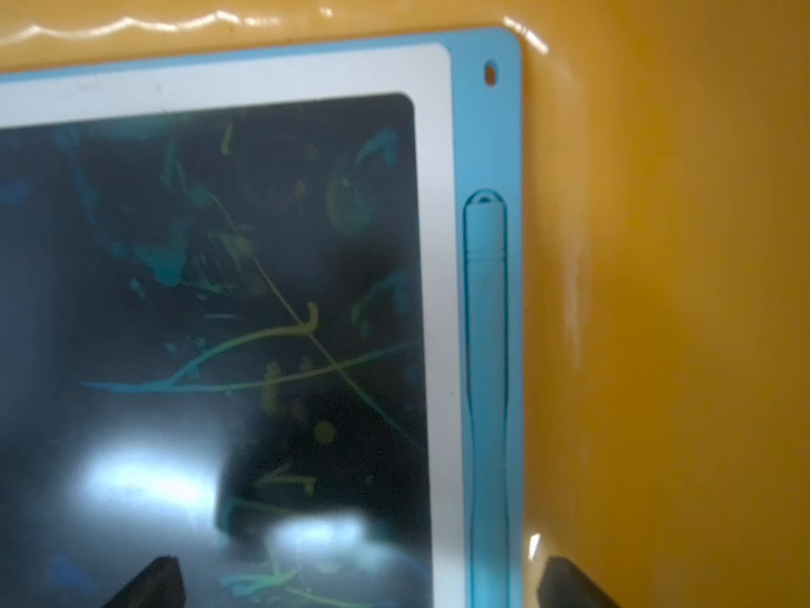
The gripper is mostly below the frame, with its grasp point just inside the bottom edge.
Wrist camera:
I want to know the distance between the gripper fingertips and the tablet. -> The gap is 8 centimeters.
